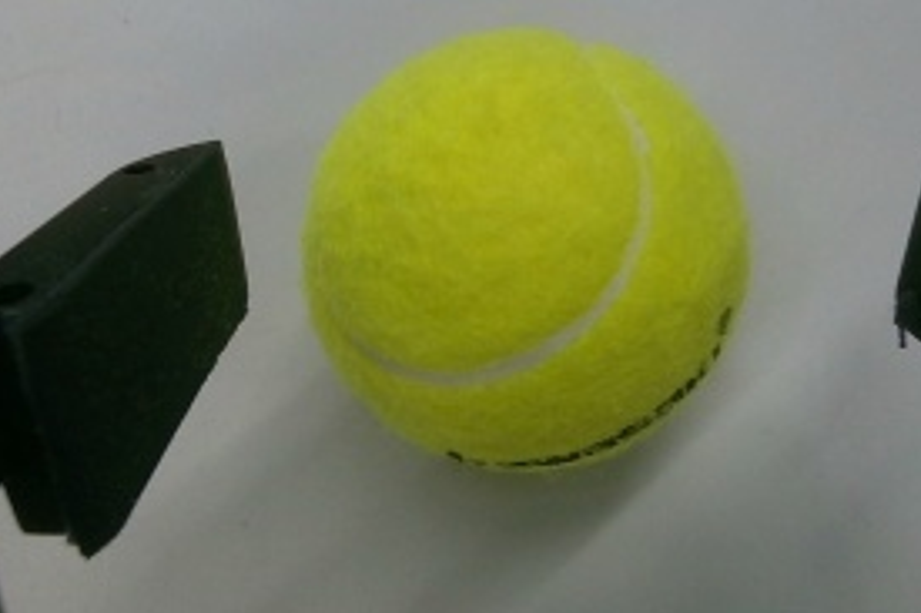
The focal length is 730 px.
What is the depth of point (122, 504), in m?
0.069
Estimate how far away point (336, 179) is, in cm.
9.2
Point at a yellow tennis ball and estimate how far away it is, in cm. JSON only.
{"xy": [527, 226], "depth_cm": 8.1}
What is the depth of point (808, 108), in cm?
16.4
